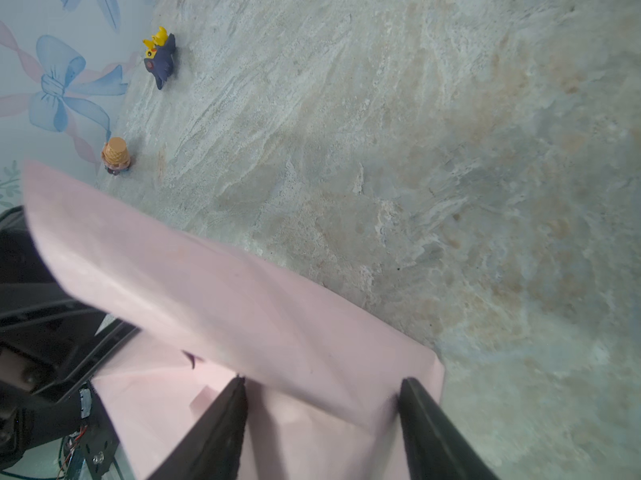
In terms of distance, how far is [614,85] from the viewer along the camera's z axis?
15.4cm

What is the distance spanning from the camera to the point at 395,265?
20.5 centimetres

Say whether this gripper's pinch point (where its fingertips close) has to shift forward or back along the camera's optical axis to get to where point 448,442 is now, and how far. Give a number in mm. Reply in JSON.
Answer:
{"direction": "back", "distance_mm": 31}

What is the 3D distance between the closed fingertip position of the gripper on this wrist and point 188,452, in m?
0.045

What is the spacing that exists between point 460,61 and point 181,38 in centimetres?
41.9

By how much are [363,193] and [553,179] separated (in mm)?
126

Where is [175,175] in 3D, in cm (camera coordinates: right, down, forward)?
(-19.9, -8.2, 37.6)

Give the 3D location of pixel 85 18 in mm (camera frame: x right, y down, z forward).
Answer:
(-407, -359, 476)

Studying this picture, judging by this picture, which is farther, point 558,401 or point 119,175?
point 119,175

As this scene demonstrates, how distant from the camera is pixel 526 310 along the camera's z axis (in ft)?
0.526

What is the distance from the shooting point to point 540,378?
15.3cm

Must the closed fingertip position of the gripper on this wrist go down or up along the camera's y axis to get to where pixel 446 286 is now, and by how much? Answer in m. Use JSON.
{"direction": "up", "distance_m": 0.020}

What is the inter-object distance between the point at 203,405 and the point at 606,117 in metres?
0.256

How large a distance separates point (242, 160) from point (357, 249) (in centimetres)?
17.4

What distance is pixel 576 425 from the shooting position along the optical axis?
5.62 inches

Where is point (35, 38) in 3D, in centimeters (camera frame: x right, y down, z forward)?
(-45.7, -30.4, 44.3)

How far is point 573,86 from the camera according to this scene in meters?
0.164

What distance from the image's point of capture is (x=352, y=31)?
0.254m

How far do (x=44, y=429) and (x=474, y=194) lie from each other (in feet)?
1.853

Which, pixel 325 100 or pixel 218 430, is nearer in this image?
pixel 218 430

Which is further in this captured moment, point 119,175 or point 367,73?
point 119,175

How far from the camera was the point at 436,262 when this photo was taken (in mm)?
190

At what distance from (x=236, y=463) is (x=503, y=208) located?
0.629 feet

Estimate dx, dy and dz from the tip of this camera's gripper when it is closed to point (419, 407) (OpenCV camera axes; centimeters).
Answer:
(2.5, -0.6, -2.0)

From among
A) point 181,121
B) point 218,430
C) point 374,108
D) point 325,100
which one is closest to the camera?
point 218,430

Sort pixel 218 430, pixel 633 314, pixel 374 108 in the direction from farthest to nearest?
pixel 374 108
pixel 633 314
pixel 218 430

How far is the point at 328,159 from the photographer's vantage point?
0.250m
